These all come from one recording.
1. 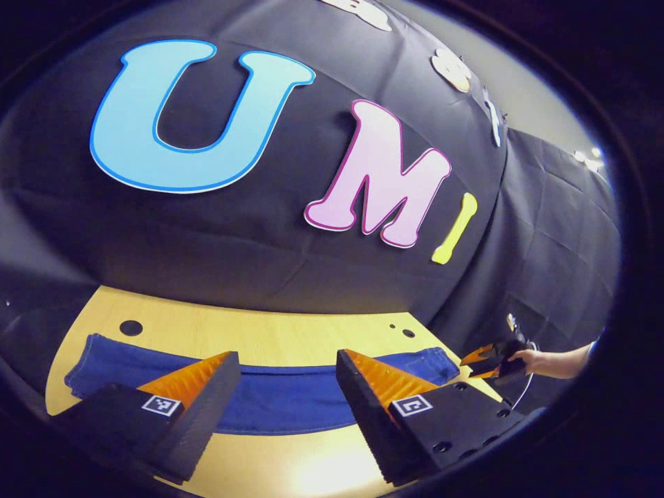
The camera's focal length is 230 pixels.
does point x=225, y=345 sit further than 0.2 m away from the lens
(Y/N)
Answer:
Y
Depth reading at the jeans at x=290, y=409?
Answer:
~0.237 m
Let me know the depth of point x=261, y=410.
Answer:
~0.218 m
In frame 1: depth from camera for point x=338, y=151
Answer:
~0.325 m
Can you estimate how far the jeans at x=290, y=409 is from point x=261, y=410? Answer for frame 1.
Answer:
~0.043 m
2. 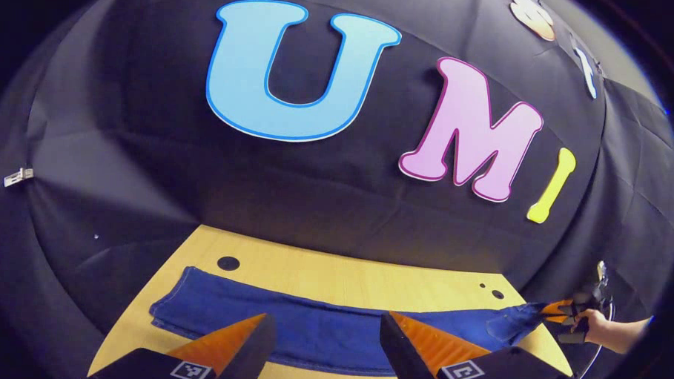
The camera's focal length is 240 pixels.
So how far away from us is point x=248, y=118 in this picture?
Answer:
~0.380 m
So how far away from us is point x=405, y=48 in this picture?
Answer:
~0.325 m
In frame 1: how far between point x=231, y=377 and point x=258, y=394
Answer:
~0.205 m
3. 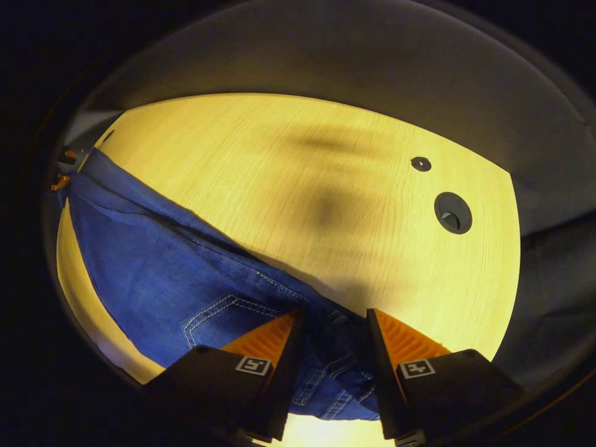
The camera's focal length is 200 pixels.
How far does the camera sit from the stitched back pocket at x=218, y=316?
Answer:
~0.139 m
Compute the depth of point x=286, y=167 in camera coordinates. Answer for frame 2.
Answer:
~0.439 m
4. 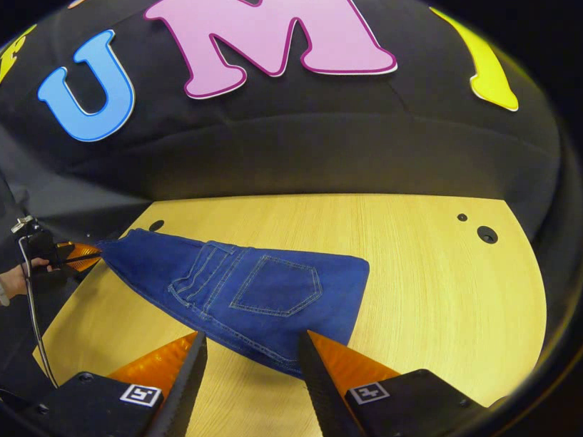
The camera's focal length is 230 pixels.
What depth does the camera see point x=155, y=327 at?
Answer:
~0.332 m
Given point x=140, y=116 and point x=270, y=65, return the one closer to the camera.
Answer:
point x=270, y=65
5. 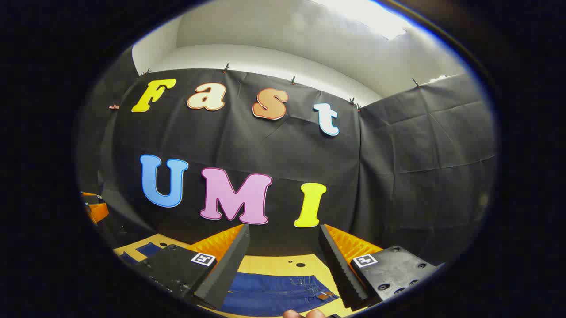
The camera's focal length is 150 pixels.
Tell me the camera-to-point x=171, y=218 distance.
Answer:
~0.567 m
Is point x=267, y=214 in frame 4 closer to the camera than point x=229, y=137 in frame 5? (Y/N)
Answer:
Y
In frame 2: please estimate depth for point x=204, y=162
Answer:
~0.432 m
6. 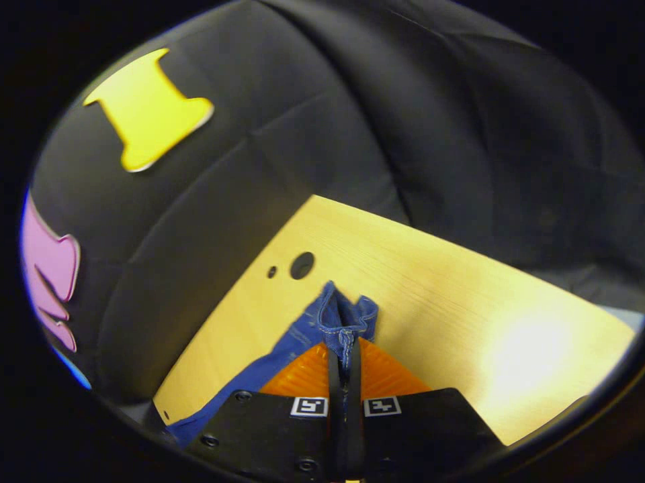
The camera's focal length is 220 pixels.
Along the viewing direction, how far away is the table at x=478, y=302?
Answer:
~0.167 m
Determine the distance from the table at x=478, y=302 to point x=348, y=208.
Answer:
~0.277 m
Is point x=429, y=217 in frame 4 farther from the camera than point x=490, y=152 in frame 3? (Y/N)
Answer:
Y
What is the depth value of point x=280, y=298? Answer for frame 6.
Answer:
~0.327 m
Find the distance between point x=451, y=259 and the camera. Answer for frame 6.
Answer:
~0.216 m
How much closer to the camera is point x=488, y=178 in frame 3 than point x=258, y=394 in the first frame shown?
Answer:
0.059 m
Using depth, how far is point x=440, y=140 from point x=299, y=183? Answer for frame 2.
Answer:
~0.281 m
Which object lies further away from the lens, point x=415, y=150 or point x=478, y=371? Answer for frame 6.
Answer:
point x=415, y=150
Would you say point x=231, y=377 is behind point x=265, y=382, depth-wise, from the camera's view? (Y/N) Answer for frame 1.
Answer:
N
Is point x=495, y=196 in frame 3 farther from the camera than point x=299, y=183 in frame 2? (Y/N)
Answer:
N
